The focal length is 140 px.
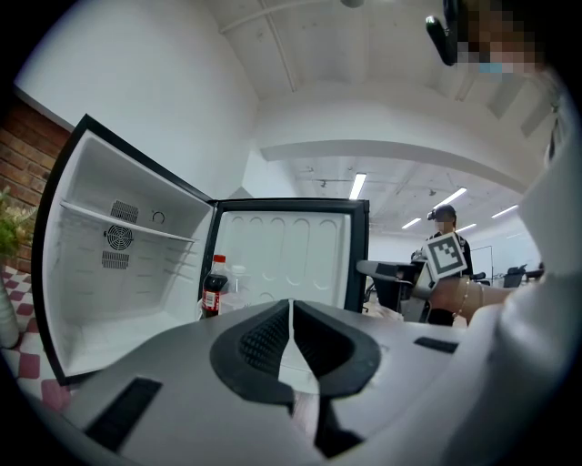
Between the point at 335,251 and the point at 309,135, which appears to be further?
the point at 309,135

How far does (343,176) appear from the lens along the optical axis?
311.6 cm

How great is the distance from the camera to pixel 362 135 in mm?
1016

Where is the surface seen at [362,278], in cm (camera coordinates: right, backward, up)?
(14.1, -24.4, -9.4)

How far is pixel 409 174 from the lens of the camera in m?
2.546

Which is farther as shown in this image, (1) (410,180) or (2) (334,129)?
(1) (410,180)

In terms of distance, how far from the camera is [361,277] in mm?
245

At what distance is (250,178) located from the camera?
118.3 cm

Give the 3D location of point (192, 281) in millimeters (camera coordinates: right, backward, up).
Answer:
(-305, -358, -156)

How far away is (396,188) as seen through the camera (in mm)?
3189

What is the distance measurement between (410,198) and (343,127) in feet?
13.271

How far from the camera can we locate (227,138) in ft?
3.603

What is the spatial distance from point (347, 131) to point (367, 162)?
1960mm

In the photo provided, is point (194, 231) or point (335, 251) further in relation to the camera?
point (194, 231)

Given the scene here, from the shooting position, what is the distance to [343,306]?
0.237 meters

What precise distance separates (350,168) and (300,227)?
10.584ft

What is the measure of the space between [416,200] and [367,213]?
5.143 m
